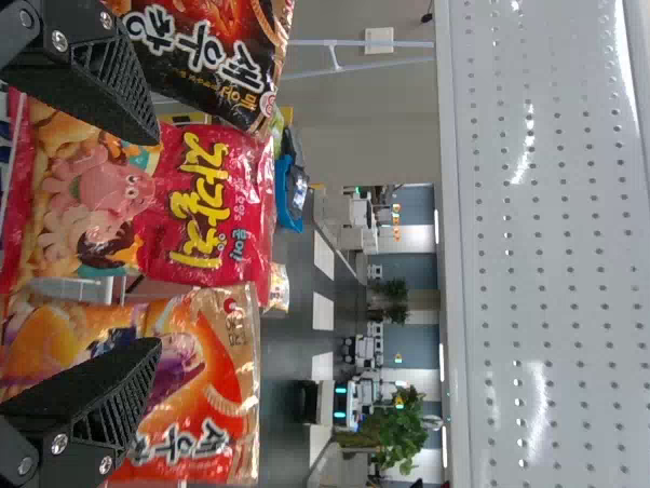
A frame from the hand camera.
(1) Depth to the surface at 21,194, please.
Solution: Estimated at 0.325 m.
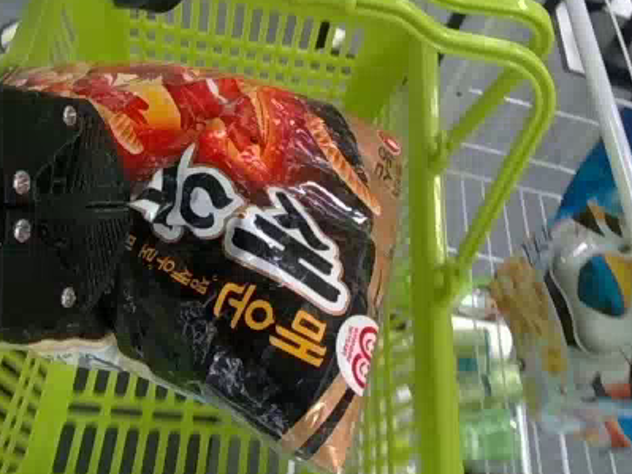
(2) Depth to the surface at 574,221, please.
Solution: Estimated at 0.536 m.
